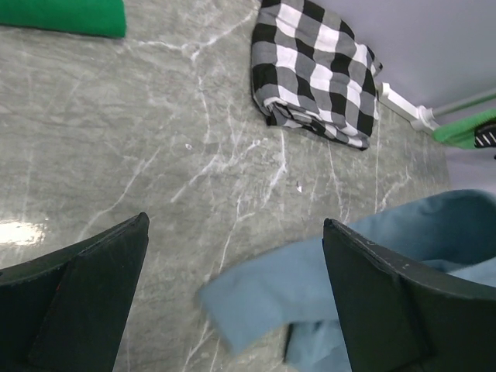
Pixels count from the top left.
Operator: Distance of the black-and-white checked cloth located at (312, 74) from the lens?
Robot: 46 centimeters
Operator: lateral offset of the black-and-white checked cloth from the gripper fingers?
Robot: 10 centimeters to the right
